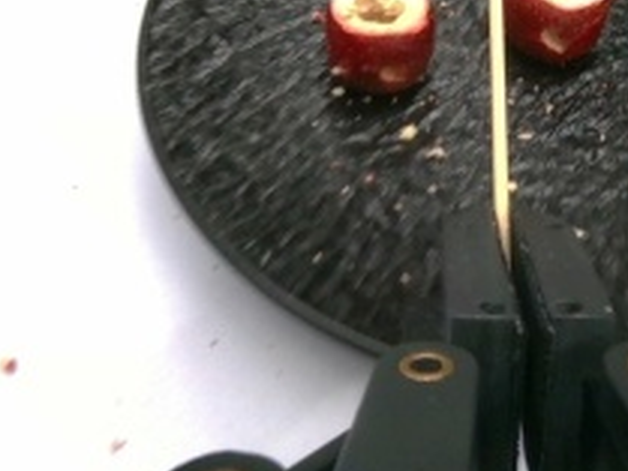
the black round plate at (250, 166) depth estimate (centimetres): 15.8
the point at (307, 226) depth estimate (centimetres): 14.9
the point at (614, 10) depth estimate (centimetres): 18.8
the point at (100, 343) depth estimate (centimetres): 16.0
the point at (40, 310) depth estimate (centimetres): 16.5
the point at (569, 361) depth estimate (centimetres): 7.1
